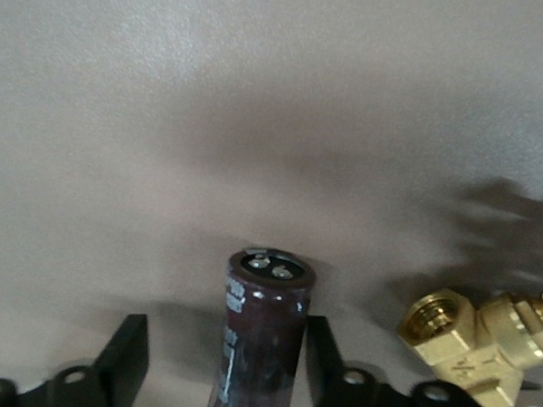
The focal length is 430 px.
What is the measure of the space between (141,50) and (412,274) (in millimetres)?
123

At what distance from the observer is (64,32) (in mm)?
141

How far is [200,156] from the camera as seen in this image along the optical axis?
150 mm

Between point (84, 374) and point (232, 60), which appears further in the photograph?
point (232, 60)

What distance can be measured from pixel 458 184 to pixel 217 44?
9.4 cm

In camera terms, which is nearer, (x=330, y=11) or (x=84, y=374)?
(x=84, y=374)

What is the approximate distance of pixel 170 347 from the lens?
0.170 m

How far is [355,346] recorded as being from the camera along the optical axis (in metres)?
0.166

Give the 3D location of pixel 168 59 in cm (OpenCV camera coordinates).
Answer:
(-3.5, -4.8, 14.2)

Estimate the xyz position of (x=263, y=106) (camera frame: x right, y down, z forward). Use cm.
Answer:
(-0.3, -3.3, 14.5)

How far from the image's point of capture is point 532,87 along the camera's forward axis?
0.460ft

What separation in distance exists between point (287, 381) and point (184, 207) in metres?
0.069

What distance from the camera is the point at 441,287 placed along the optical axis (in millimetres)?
159

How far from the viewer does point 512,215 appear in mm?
150

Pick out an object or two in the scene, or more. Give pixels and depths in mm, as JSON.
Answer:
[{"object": "dark brown electrolytic capacitor", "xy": [260, 349], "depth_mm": 136}]

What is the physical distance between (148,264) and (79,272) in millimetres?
27

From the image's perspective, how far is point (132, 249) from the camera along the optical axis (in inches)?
6.28
